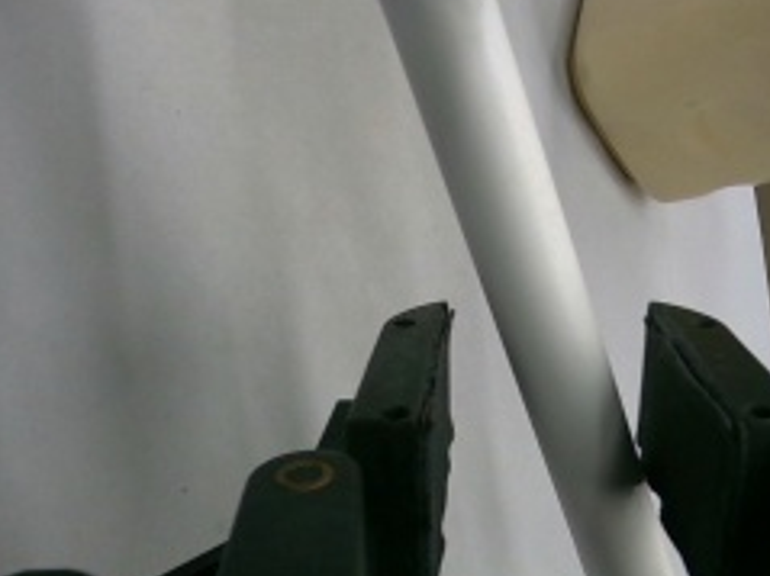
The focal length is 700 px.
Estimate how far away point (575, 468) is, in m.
0.08
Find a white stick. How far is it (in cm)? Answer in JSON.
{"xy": [439, 4], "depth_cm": 7.2}
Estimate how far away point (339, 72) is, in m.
0.15
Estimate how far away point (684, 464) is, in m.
0.08
